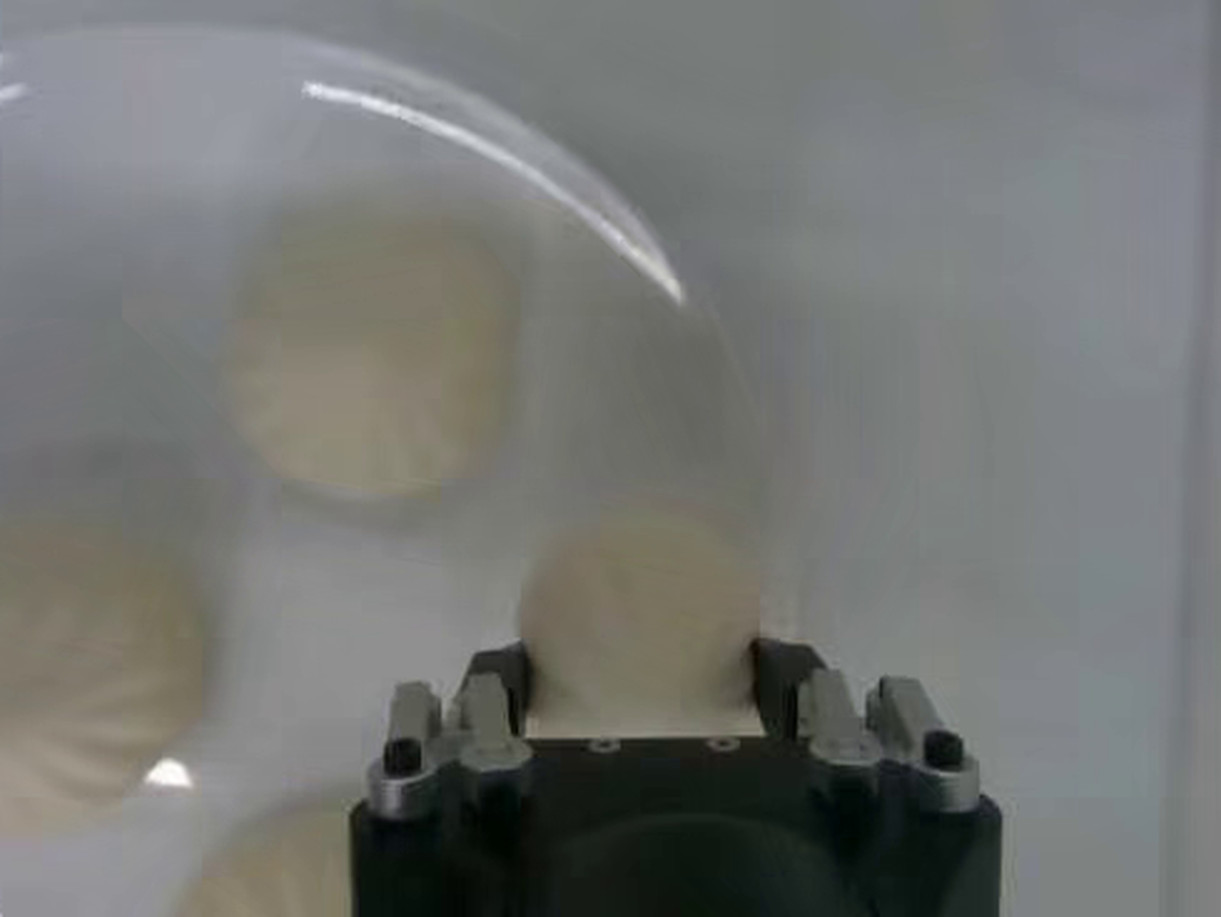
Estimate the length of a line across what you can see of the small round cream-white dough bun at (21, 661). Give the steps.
Physical span ≈ 7.9 cm
Edges: (21, 519), (21, 833)
Apparent span = 833 − 519 = 314 px
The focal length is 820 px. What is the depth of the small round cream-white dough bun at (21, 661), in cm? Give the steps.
Depth = focal length × physical span ÷ apparent span = 820 × 7.9 ÷ 314 = 20.6 cm
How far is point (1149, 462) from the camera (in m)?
0.318
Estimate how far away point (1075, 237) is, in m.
0.306
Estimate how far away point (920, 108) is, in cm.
28.8
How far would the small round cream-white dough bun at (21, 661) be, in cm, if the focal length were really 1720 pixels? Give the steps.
Depth = focal length × physical span ÷ apparent span = 1720 × 7.9 ÷ 314 = 43.3 cm
